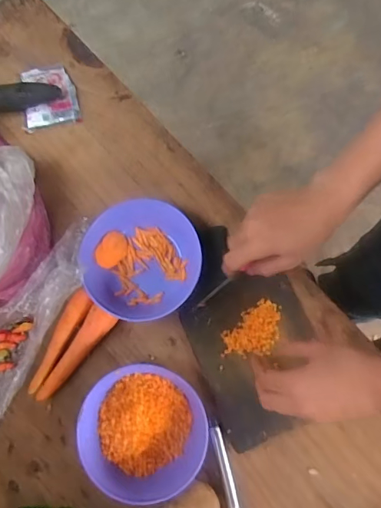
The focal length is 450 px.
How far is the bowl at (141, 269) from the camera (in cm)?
55.5
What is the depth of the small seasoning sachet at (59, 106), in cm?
64.5
